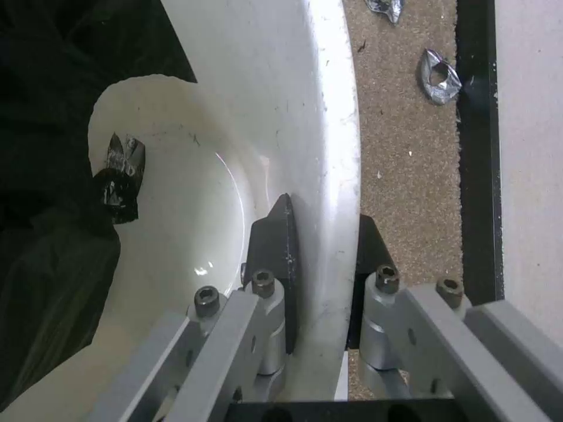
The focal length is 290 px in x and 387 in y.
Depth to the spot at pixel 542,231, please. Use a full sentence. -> From the lens, the spot at pixel 542,231 is about 29.2 cm away.
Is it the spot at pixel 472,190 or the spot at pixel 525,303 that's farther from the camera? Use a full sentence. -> Out of the spot at pixel 472,190 and the spot at pixel 525,303, the one further from the camera is the spot at pixel 472,190.
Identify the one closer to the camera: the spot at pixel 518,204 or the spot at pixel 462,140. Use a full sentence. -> The nearer to the camera, of the spot at pixel 518,204 and the spot at pixel 462,140, is the spot at pixel 518,204.
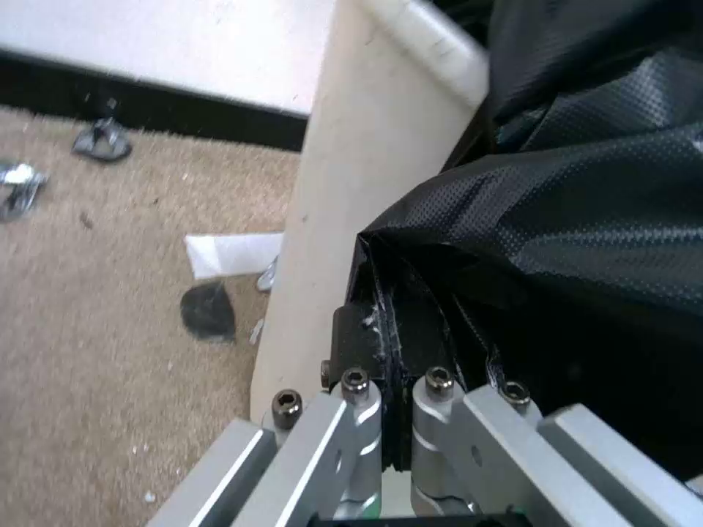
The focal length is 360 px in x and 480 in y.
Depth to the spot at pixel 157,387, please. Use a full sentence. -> From the lens, the spot at pixel 157,387 is about 29.6 cm away.
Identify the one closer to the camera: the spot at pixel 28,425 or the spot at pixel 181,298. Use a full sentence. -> The nearer to the camera, of the spot at pixel 28,425 and the spot at pixel 181,298, is the spot at pixel 28,425.
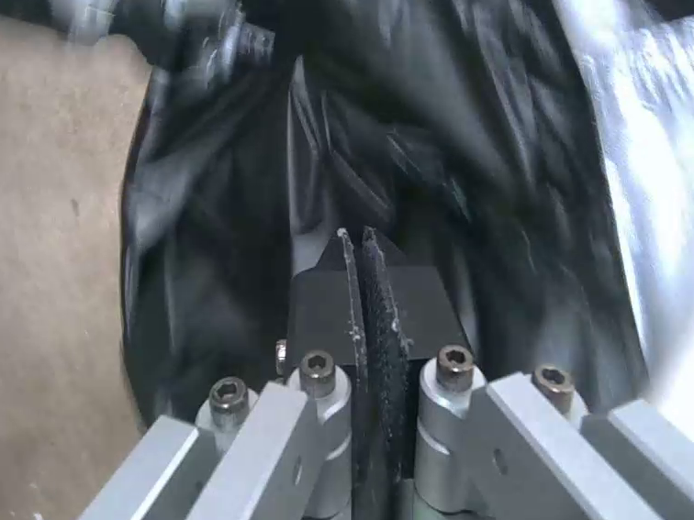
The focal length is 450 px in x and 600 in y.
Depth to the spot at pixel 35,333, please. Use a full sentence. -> From the lens, the spot at pixel 35,333 is about 49.5 cm away.
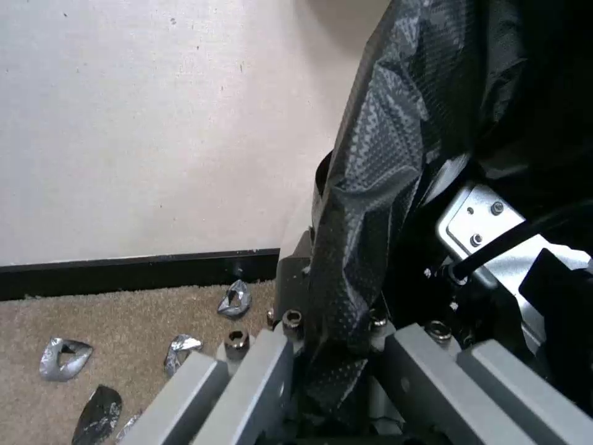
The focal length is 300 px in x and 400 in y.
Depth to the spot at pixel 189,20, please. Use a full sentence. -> From the lens, the spot at pixel 189,20 is about 35.1 cm away.
